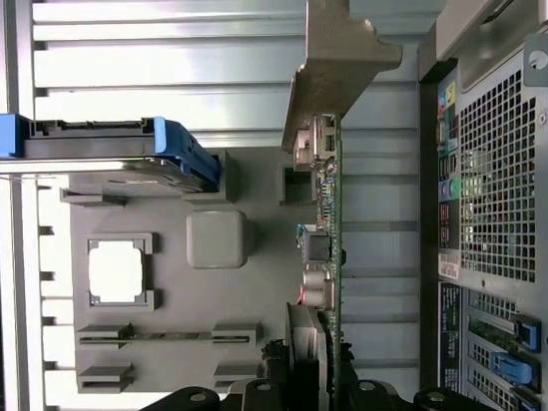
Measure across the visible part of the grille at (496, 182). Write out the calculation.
Physical size ~ 11.1 cm
Endpoints: (496, 85), (496, 274)
Size in pixels = 274 - 85 = 189 px
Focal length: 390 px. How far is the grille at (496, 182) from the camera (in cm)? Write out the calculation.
Distance = focal length * physical size / size in pixels = 390 * 11.1 / 189 = 22.9 cm
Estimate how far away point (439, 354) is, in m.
0.32
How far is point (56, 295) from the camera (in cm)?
34.5
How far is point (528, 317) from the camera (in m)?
0.20
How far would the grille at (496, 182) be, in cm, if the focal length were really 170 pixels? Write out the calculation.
Distance = focal length * physical size / size in pixels = 170 * 11.1 / 189 = 10.0 cm
